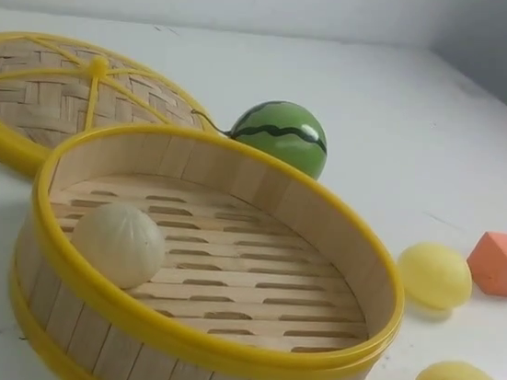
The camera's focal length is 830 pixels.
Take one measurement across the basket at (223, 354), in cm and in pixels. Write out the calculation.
Real size ≈ 19.6 cm
Opposite edges: (31, 206), (366, 373)
Size in the image = √((366 - 31)² + (373 - 206)²) = 374 px
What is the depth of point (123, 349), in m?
0.398
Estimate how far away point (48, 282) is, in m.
0.421
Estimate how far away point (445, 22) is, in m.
1.149
